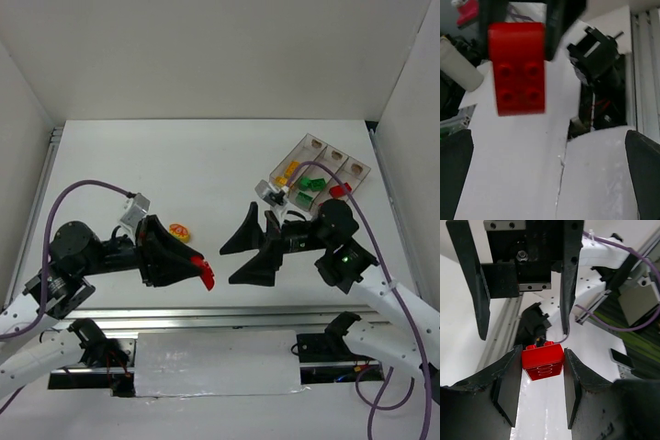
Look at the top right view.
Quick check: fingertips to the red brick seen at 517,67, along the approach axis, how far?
3.7 centimeters.
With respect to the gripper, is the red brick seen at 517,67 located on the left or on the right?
Left.
